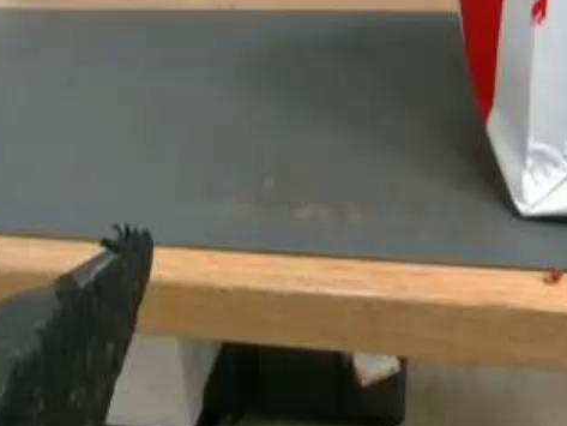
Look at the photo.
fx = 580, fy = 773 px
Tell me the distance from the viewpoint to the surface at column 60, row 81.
About 506 millimetres
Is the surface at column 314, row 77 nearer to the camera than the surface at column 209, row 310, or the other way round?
The surface at column 209, row 310
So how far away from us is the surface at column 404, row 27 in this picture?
About 573 millimetres
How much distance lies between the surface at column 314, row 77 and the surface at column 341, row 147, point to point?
About 118 millimetres
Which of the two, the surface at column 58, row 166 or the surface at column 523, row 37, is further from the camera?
The surface at column 58, row 166
